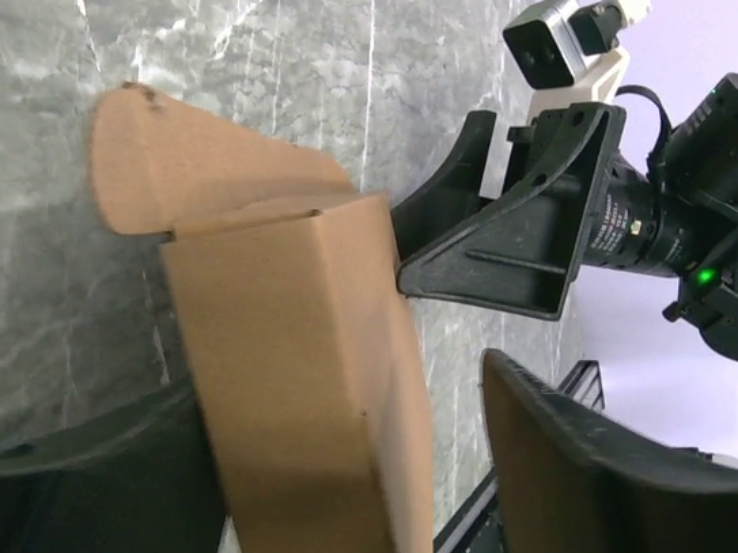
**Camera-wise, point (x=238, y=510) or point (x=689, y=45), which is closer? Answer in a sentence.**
Comparing how far point (x=238, y=510) and point (x=689, y=45) are from the camera, the nearer is point (x=238, y=510).

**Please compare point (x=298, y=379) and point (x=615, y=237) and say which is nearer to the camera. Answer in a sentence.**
Of the two, point (x=298, y=379) and point (x=615, y=237), the one nearest the camera is point (x=298, y=379).

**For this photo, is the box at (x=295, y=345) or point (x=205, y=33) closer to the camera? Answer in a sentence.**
In this photo, of the box at (x=295, y=345) and point (x=205, y=33), the one closer to the camera is the box at (x=295, y=345).

